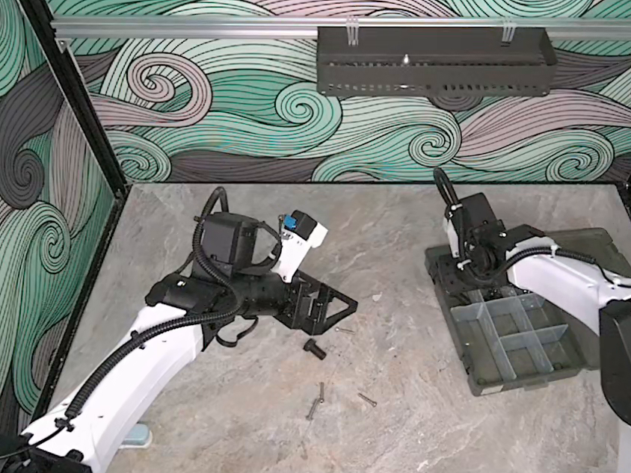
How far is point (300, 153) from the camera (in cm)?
121.2
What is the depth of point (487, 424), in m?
0.892
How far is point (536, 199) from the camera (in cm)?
121.4
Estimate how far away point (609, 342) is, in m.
0.534
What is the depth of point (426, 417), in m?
0.898
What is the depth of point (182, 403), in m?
0.910
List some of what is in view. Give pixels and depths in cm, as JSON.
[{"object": "silver long screw", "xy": [322, 385], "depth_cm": 93.2}]
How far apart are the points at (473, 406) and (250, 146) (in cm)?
72.8
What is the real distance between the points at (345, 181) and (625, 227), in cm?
61.6
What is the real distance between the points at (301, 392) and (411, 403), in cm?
18.7
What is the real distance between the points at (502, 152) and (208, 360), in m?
0.762
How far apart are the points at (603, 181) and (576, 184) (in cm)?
7.7
